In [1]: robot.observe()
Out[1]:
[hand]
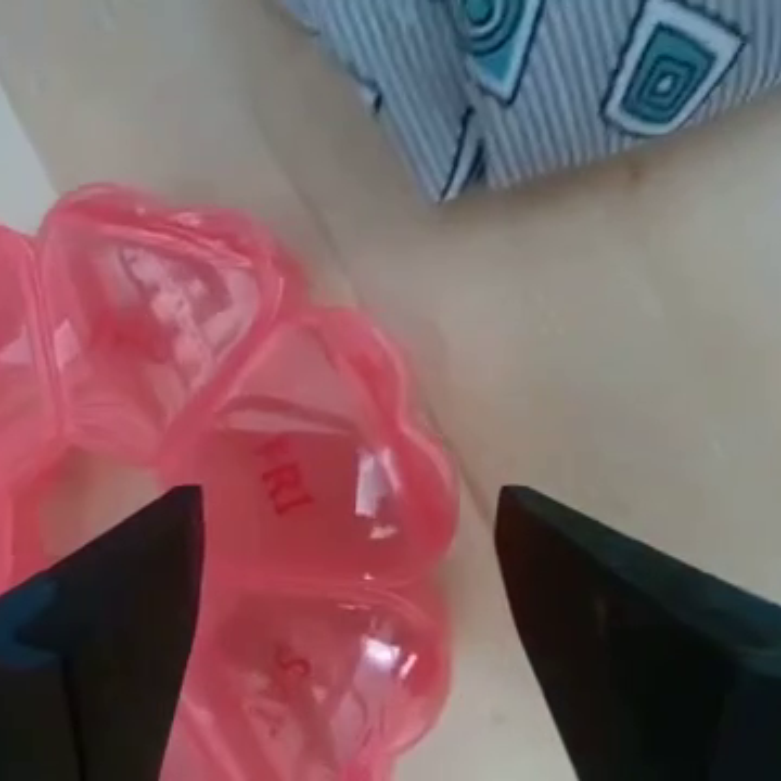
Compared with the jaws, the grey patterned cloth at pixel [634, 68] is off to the right.
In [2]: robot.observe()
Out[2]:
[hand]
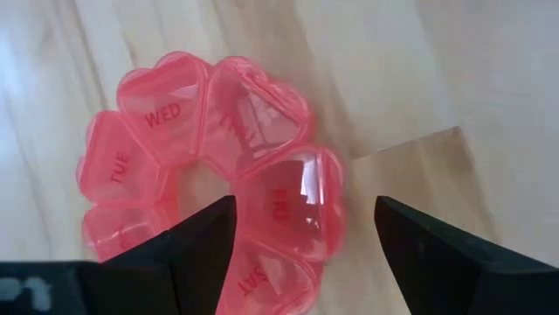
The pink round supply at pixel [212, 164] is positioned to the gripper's left.
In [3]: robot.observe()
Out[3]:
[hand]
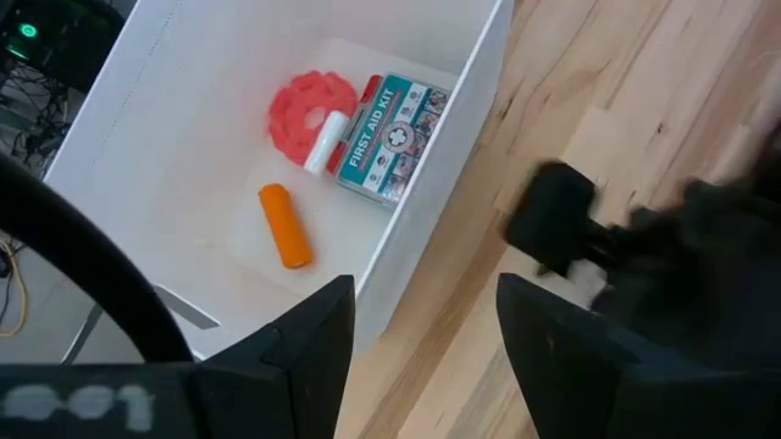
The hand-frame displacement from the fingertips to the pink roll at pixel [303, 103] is thirteen centimetres to the left, three centimetres up and forty-two centimetres forward.
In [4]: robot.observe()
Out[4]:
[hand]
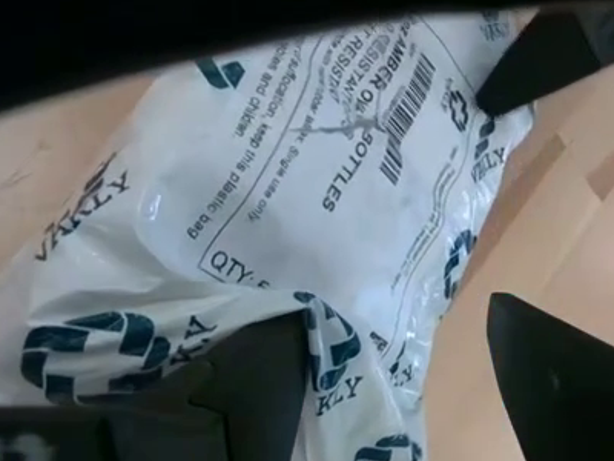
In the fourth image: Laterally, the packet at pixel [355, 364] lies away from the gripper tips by one centimetre to the left.
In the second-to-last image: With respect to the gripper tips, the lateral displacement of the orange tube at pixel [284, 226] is fourteen centimetres to the left.
